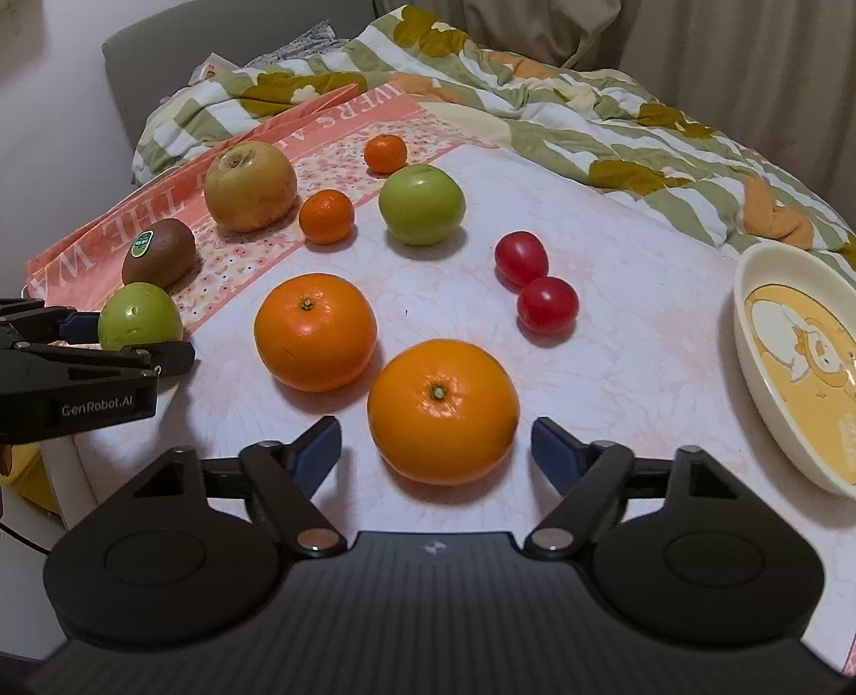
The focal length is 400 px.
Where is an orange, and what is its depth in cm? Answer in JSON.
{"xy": [444, 406], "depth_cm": 13.6}
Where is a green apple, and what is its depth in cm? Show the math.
Location: (423, 206)
Opposite edges: (386, 222), (458, 185)
Size in pixels = √((458 − 386)² + (222 − 185)²) = 81 px
True size ≈ 4.9 cm
Depth = focal length × true size / size in pixels = 400 × 4.9 / 81 = 24.2 cm
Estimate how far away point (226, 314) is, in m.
0.225
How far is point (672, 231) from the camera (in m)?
0.266
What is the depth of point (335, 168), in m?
0.328
